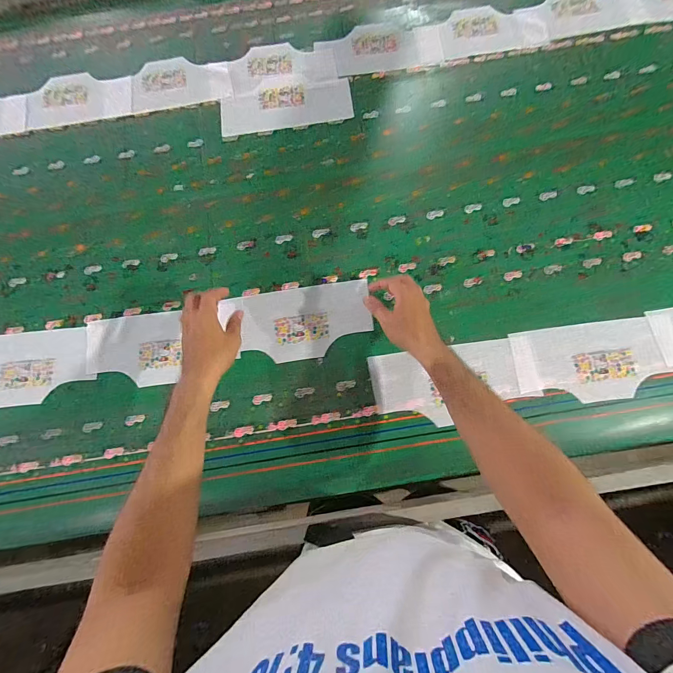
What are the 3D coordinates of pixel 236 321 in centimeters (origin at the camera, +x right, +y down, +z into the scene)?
(-16.0, -2.4, 51.7)

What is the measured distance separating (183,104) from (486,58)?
0.70 meters

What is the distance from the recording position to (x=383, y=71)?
736mm

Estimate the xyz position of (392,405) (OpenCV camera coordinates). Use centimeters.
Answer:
(9.9, 12.2, 57.0)

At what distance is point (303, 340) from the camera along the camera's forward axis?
1.959 feet

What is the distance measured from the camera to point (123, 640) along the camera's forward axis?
0.940ft

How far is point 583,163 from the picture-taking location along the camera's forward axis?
674 millimetres

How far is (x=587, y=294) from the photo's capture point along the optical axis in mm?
605

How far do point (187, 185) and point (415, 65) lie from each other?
57.8cm

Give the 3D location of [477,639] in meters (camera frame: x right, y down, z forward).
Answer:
(0.102, 0.218, 0.233)

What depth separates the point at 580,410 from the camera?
1.843 ft

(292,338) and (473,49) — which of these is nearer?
(292,338)

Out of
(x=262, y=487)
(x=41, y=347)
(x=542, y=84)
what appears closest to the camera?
(x=262, y=487)

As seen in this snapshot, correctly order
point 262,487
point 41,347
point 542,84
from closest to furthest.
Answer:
1. point 262,487
2. point 41,347
3. point 542,84

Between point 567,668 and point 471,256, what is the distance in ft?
1.86

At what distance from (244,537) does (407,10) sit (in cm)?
119.3

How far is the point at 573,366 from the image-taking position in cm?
57.8

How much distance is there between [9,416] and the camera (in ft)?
2.00

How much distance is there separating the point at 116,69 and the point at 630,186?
1161 mm

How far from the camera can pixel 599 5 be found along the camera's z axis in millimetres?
767

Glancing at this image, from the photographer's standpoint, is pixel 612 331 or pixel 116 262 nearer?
pixel 612 331

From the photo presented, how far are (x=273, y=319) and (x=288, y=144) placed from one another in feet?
1.30
